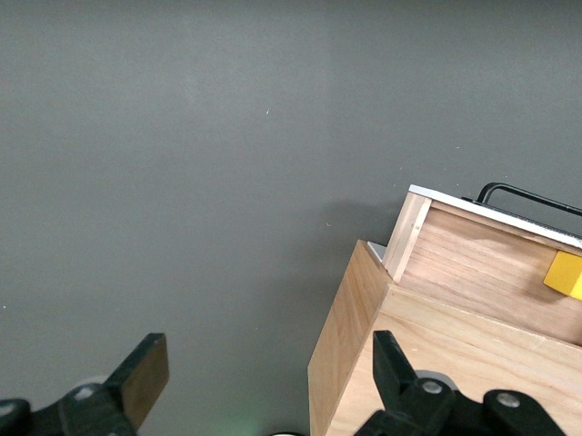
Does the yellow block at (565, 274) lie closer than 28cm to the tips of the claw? no
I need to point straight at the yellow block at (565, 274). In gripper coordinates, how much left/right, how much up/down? 34.9cm right, 2.8cm down
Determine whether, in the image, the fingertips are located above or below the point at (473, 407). above
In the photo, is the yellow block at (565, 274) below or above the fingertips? above
